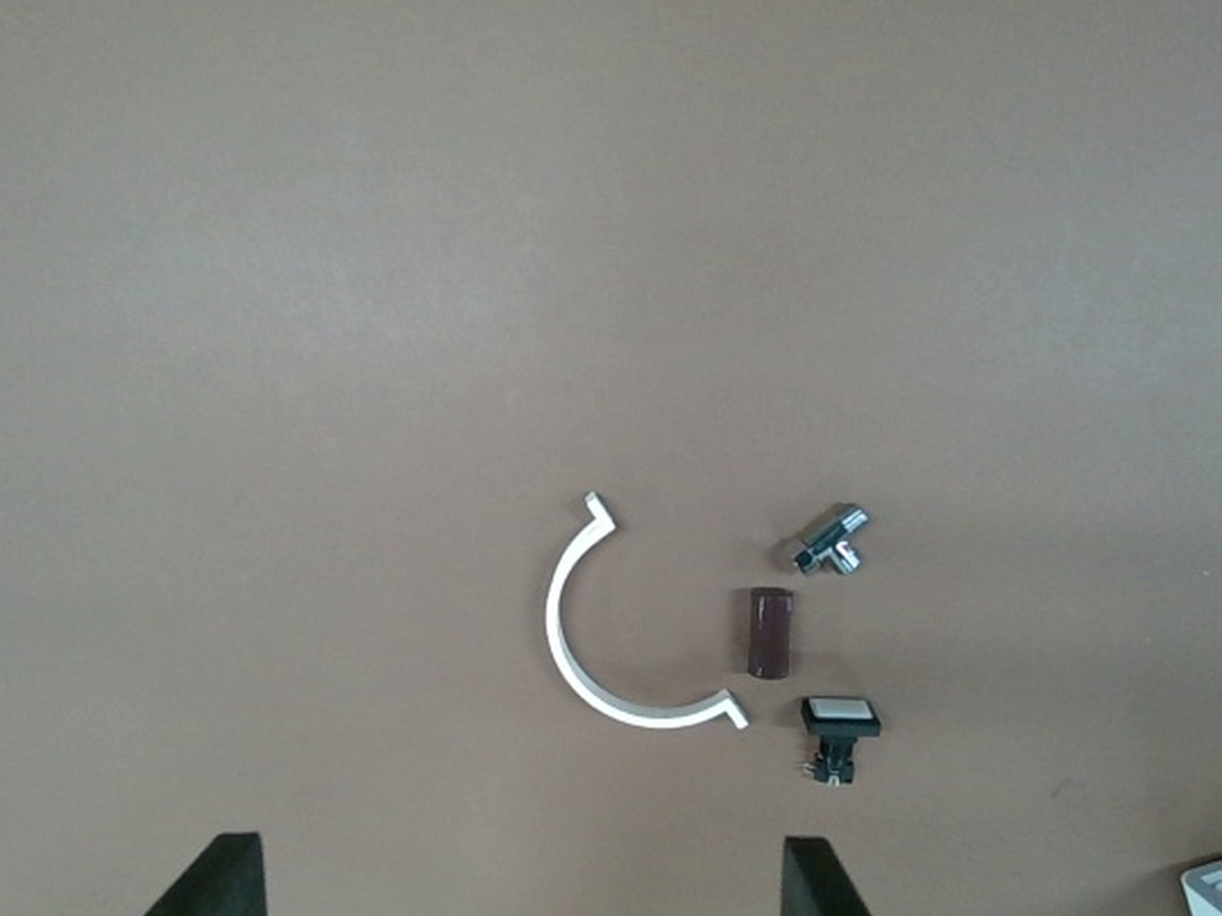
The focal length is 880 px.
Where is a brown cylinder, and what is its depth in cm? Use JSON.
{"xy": [769, 606], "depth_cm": 61.2}
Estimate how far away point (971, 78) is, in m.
0.564
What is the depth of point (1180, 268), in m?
0.579
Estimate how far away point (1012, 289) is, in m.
0.587
